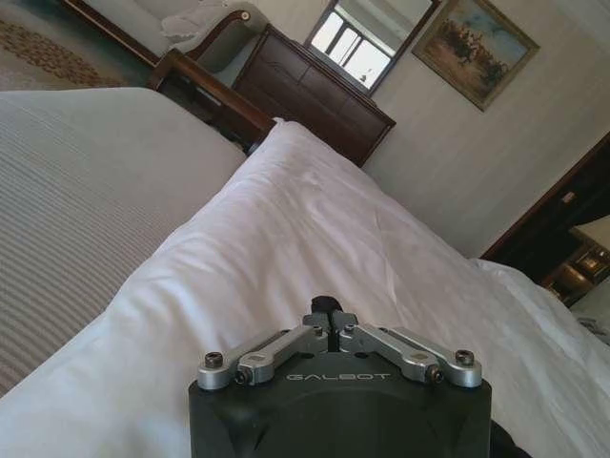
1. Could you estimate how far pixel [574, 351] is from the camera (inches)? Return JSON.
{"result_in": 46.4}
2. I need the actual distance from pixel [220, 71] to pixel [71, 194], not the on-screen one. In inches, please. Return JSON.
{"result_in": 109.6}
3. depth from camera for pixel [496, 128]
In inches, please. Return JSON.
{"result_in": 126.2}
